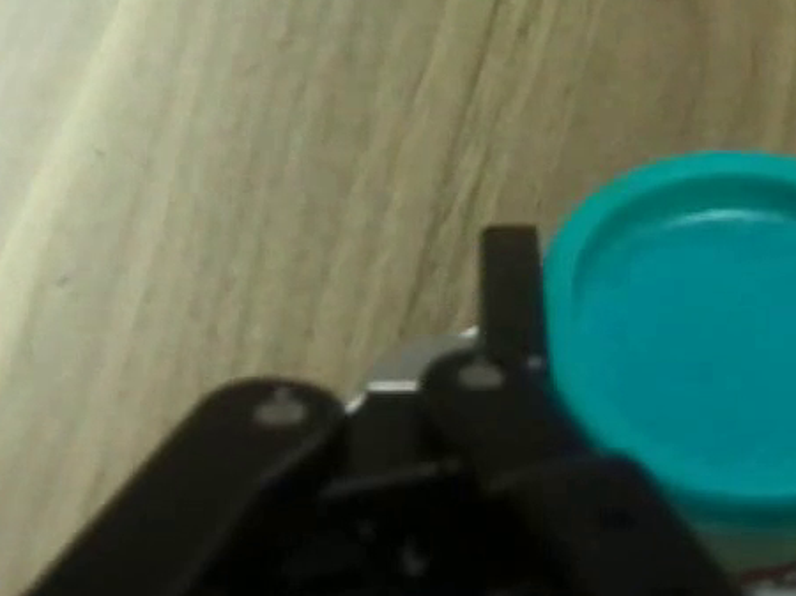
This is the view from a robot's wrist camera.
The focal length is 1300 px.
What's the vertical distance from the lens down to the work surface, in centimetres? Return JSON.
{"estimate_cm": 21.3}
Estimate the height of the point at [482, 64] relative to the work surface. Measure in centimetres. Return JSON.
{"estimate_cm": 0.0}
